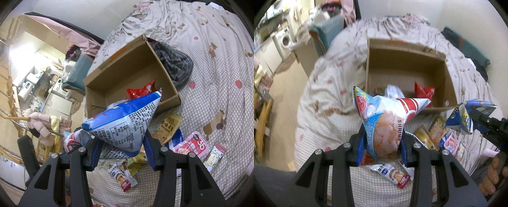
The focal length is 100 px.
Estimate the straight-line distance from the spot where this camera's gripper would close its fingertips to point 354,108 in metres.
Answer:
0.182

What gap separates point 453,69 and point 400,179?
0.630 metres

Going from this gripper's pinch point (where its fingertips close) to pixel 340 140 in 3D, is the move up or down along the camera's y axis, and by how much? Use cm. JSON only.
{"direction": "down", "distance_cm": 7.1}

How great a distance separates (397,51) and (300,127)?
1.302ft

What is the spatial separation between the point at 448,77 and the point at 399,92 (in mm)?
194

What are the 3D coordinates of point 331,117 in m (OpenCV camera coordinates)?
(-0.144, 0.045, 0.252)

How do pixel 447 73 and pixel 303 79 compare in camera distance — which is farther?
pixel 303 79

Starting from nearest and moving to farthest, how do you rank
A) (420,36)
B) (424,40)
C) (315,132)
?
(315,132)
(424,40)
(420,36)

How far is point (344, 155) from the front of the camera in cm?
6.4

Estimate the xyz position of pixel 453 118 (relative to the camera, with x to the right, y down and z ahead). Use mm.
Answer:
(145, 33, 156)

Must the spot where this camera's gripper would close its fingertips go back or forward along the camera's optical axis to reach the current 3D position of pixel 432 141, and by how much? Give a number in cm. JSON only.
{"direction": "forward", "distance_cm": 9.3}

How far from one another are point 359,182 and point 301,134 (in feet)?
0.691

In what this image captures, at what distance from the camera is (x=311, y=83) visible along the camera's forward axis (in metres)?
0.363

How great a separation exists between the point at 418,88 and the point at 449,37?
1263 mm

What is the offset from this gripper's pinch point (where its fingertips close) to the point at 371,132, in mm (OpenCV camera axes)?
(-9, -7, -43)

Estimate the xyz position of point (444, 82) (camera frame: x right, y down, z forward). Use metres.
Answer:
(0.232, -0.073, 0.304)

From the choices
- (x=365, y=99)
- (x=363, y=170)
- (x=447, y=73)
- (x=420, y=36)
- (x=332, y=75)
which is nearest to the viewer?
(x=365, y=99)

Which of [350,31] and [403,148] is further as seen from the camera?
[350,31]

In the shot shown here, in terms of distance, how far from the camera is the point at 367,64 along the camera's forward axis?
0.236 m

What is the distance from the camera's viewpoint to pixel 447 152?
0.060 meters

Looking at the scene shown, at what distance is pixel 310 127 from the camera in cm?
24.0

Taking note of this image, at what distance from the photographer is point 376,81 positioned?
0.337 meters

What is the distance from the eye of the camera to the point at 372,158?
0.299 ft

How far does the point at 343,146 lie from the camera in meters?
0.074

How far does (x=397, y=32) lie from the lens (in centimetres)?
69.3

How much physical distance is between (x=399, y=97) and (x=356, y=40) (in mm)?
547

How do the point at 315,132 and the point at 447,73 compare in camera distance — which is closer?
the point at 315,132
